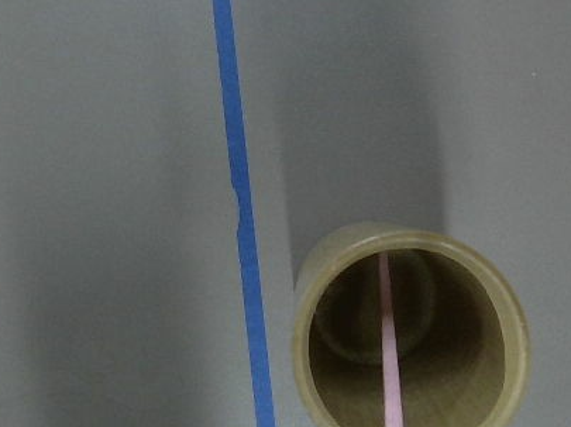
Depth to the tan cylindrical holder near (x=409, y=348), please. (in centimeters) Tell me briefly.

I'd say 34.3 cm.

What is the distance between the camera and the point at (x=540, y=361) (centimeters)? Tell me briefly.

Its depth is about 35.0 cm.

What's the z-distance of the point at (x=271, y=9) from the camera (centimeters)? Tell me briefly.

About 35.5 cm.

